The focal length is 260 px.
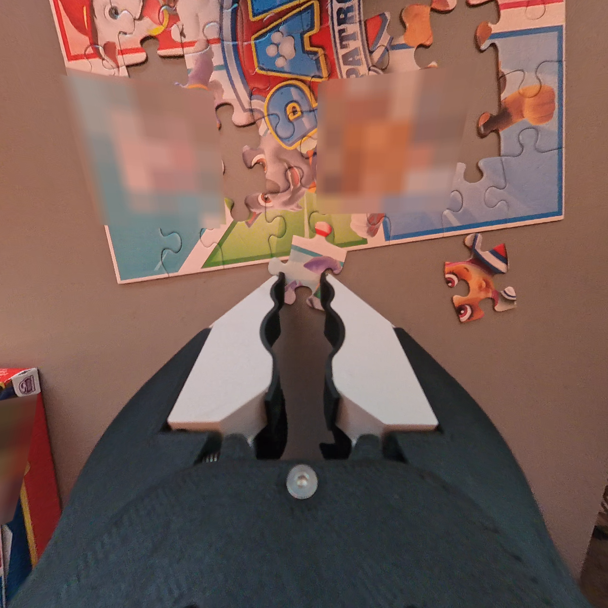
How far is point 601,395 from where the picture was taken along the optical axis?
0.518 feet

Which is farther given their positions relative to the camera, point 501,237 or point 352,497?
point 501,237

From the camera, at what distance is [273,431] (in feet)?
0.54

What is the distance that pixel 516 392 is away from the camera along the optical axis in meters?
0.16

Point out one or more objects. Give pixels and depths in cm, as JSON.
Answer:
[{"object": "puzzle", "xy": [250, 243], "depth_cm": 15.2}, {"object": "desk", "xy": [465, 361], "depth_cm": 15.8}]

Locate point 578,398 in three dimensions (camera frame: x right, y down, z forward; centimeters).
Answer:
(17.0, 5.9, 15.9)

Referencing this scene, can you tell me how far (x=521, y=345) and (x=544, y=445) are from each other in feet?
0.23

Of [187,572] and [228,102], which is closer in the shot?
[187,572]

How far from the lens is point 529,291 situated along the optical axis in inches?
5.95

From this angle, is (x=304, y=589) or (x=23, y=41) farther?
(x=23, y=41)

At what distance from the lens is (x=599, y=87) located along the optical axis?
13.5 cm

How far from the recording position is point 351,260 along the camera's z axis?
0.15m

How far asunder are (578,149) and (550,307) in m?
0.09

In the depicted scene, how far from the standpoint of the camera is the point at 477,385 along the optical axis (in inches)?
6.29

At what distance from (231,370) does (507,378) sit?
0.17 metres

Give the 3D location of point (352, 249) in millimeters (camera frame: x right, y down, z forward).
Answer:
(29, -33, 151)

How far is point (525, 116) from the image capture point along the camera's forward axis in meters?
0.14

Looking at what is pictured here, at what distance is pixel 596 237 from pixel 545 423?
0.12m
